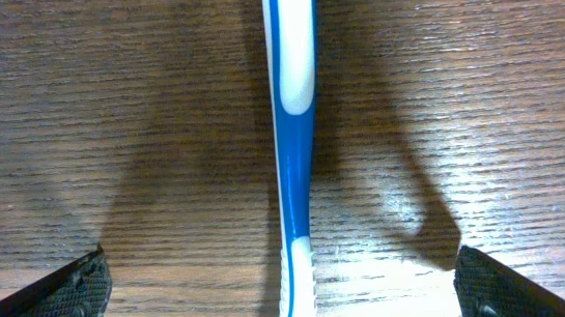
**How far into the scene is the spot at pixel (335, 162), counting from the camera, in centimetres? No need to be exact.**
~9 centimetres

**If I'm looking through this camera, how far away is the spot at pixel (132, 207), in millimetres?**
~89 millimetres

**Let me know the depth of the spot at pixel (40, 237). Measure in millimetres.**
~91 millimetres

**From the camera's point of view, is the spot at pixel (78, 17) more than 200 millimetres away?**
No

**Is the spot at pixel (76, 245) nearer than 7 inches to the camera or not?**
Yes

